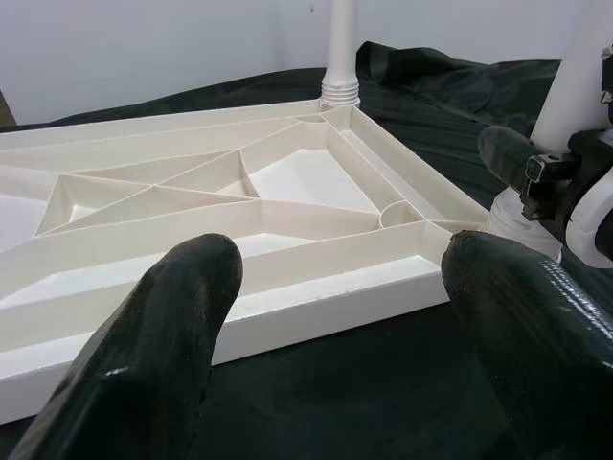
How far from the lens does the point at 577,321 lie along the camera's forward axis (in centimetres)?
6.0

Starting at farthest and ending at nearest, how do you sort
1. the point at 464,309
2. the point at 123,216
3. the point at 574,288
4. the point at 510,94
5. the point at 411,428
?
the point at 510,94, the point at 123,216, the point at 411,428, the point at 464,309, the point at 574,288

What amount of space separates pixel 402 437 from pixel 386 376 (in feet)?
0.11

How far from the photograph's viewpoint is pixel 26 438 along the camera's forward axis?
5.5cm

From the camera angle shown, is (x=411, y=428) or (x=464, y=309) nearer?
(x=464, y=309)

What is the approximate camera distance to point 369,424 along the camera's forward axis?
0.609ft

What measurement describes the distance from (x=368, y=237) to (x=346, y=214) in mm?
48

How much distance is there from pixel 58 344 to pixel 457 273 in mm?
201

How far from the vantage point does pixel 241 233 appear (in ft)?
0.94

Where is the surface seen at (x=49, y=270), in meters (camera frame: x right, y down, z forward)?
(-0.171, 0.027, 0.250)

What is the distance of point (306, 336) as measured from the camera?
0.732 feet

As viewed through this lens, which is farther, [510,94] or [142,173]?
[510,94]

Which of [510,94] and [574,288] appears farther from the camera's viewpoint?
[510,94]

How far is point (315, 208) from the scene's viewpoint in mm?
276

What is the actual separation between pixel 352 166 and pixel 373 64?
1.223 feet

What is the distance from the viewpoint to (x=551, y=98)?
21.1 cm

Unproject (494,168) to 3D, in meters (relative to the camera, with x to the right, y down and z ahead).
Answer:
(0.105, -0.035, 0.224)

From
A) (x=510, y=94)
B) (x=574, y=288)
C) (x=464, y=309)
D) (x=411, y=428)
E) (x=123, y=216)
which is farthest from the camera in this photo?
(x=510, y=94)

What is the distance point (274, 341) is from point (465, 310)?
148mm

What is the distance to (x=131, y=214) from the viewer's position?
11.19 inches

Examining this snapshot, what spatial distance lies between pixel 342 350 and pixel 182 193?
0.17 m

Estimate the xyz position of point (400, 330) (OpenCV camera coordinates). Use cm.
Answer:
(5.3, 5.9, 23.0)

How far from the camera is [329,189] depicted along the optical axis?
353mm
